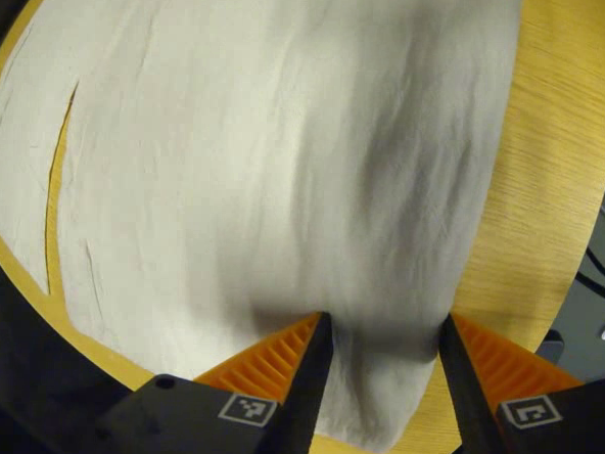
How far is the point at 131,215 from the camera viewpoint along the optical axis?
173mm

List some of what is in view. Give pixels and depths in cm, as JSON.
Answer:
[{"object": "bench", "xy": [564, 78], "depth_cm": 9.9}, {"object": "trousers", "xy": [266, 121], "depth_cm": 14.0}]

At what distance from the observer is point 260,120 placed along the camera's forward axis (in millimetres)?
140

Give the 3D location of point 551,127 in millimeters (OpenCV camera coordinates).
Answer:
(108, -49, 107)

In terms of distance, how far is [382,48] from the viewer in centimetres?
11.9

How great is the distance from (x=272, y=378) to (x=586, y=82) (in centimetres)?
19.8

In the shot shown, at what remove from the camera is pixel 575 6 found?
8.4cm

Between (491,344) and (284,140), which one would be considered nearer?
(491,344)

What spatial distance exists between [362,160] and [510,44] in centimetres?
9.4

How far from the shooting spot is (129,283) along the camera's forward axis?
18.4 centimetres

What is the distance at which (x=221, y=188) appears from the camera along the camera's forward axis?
0.152 m

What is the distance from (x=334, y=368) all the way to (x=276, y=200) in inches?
3.98

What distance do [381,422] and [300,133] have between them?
0.610ft

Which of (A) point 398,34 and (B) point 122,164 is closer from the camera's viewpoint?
(A) point 398,34

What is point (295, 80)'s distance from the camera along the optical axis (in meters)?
0.132

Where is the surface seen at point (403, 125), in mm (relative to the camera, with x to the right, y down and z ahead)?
(41, -48, 125)

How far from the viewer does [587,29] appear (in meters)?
0.086
